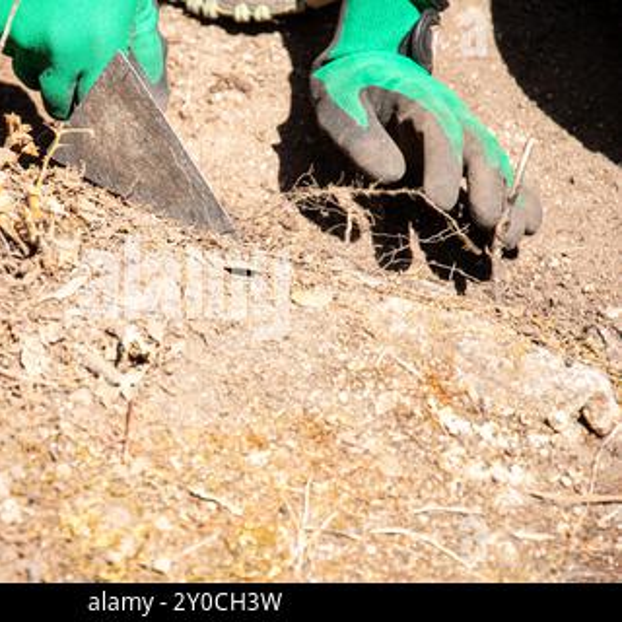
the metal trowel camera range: 34.8 in
